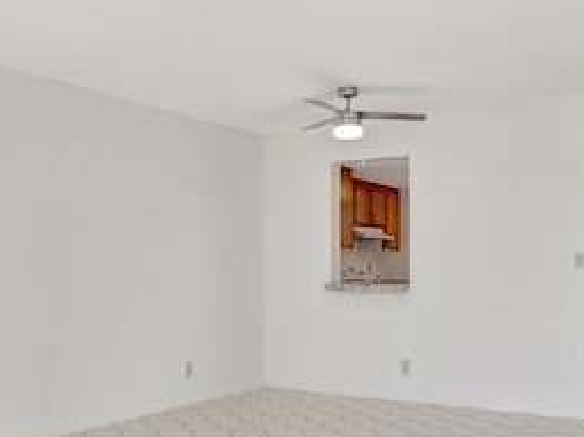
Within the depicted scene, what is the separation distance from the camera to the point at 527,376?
523 centimetres

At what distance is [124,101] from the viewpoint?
17.3ft

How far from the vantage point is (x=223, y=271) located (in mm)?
6083

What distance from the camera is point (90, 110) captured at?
5.00m

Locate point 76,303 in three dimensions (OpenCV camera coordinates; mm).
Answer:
(-1482, 592, 4820)

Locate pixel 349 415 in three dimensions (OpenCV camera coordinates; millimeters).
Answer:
(444, 1519, 5280)

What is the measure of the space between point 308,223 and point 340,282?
62 cm

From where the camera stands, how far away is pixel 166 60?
4.25m

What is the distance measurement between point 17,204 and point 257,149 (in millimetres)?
2573

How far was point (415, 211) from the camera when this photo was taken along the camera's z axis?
577 cm

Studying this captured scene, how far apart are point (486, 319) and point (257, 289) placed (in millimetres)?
2129

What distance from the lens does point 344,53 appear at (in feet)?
13.2

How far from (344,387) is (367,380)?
24 cm

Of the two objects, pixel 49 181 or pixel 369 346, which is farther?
pixel 369 346

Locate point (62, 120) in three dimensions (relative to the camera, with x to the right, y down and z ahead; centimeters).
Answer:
(-156, -66, 481)

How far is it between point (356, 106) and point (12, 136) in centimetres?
242

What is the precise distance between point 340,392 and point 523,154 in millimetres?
2561

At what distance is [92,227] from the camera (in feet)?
16.3

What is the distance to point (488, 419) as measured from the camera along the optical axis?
5066mm
